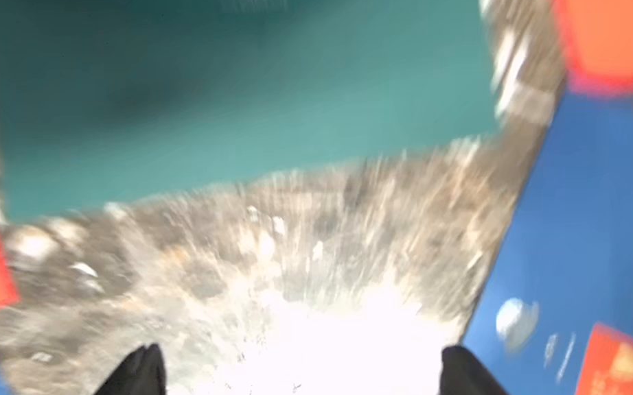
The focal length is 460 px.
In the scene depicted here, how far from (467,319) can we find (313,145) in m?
0.106

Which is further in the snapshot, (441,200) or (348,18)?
(441,200)

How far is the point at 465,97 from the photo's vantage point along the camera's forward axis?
219 millimetres

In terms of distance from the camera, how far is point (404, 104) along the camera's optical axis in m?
0.213

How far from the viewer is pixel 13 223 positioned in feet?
0.610

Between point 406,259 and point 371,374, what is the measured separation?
0.164ft

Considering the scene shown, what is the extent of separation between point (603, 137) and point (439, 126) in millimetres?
78

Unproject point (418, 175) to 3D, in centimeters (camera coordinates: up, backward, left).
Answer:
(1.1, -21.9, -4.7)

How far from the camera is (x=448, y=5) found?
21.1cm

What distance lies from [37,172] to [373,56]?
0.151 metres

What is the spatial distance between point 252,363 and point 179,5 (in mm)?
149

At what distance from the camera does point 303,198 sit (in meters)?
0.210

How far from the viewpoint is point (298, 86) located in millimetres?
202

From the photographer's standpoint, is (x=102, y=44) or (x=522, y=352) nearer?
(x=102, y=44)

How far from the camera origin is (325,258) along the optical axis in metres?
0.216

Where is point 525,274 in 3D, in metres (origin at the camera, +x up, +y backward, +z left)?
(-0.031, -0.229, -0.096)

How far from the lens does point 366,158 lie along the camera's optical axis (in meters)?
0.213

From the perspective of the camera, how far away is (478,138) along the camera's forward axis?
22.3 centimetres

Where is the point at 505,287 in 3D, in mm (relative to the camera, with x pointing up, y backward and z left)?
(-36, -231, -87)

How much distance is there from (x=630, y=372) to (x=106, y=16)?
10.14 inches

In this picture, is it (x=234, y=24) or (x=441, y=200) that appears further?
(x=441, y=200)
